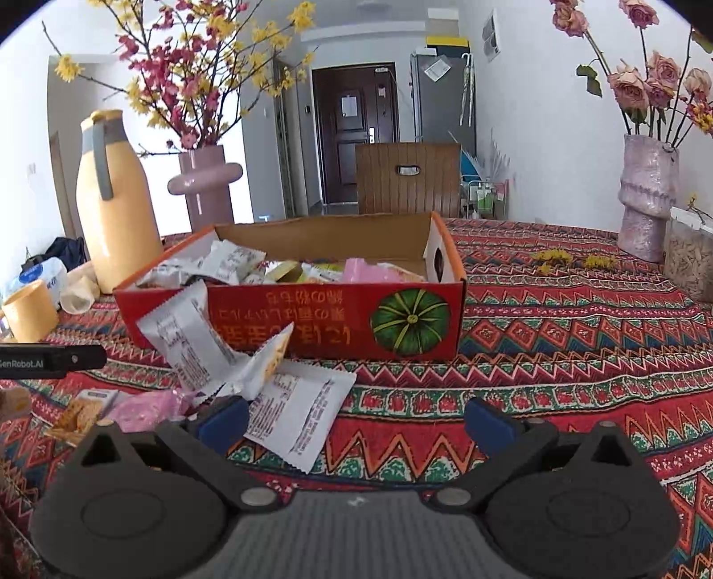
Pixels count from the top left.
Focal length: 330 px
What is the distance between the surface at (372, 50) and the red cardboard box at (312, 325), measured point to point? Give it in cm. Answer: About 484.1 cm.
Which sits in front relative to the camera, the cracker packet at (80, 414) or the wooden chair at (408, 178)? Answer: The cracker packet.
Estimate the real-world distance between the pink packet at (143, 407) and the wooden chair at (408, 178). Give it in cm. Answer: About 115.9 cm.
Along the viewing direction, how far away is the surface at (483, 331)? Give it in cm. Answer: About 29.1 cm.
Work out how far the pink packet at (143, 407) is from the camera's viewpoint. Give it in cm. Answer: About 18.6 cm.
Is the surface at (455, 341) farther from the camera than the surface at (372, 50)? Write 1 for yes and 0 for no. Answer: 0
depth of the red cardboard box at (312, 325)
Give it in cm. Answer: About 25.2 cm.
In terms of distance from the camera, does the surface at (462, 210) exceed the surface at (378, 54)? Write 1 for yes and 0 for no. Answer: 0
